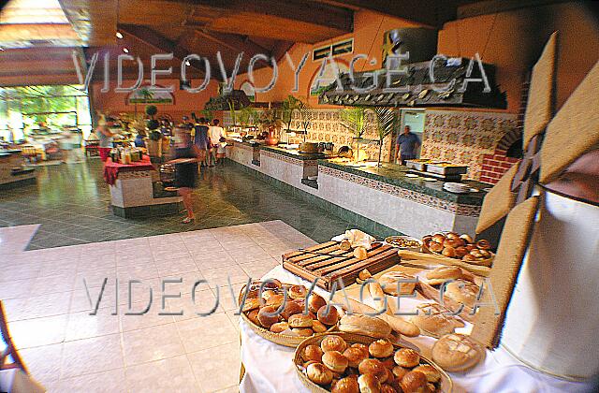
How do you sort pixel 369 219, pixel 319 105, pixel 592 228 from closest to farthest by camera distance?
pixel 592 228, pixel 369 219, pixel 319 105

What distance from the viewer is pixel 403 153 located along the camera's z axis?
7.42 meters

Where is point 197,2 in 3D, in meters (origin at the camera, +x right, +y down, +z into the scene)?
(-1.88, -3.57, 6.44)

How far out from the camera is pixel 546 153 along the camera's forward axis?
904mm

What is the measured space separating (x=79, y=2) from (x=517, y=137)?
19.5 ft

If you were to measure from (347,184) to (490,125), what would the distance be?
252cm

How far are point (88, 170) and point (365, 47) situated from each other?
9780 millimetres

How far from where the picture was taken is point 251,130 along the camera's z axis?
12898mm

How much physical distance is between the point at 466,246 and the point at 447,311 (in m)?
0.72

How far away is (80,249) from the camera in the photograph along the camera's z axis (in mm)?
5172

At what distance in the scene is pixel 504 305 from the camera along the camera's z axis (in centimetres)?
102

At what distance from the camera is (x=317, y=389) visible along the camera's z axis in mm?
1144

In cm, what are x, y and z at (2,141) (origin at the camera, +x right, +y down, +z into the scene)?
(-894, -165, 1053)

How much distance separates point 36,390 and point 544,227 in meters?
2.22

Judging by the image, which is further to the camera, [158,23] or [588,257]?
[158,23]

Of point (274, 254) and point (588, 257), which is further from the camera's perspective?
point (274, 254)

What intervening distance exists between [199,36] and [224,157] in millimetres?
4594

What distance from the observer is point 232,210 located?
7367 millimetres

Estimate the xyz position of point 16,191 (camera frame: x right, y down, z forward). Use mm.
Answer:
(-7260, -132, 8977)

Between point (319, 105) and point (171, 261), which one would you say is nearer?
point (171, 261)

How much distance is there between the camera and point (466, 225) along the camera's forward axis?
14.7 ft

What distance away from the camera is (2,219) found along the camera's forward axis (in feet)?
21.8

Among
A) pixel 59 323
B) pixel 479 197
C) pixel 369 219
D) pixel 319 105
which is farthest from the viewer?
pixel 319 105
